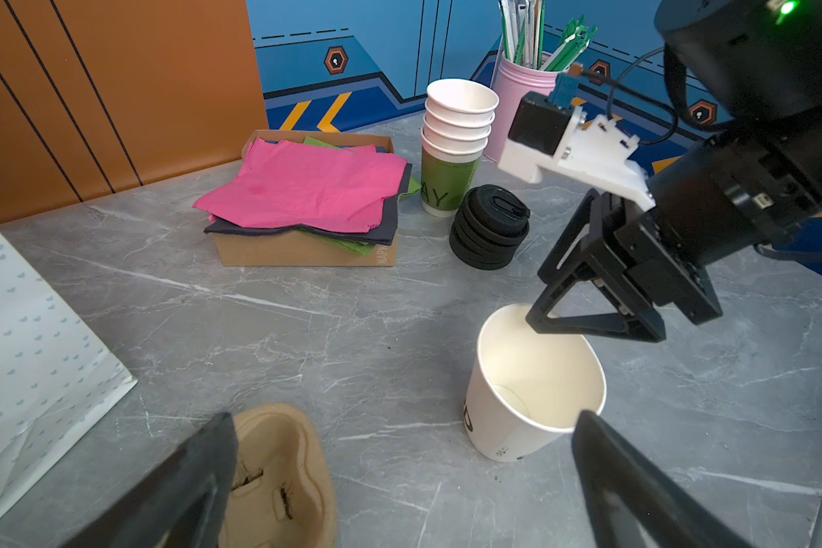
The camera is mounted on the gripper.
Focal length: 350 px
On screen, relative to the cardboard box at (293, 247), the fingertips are lower.
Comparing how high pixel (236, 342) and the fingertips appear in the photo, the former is higher.
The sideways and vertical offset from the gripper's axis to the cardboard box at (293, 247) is 4.9 inches to the left and 4.1 inches down.
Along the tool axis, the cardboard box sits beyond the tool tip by 11.3 inches.
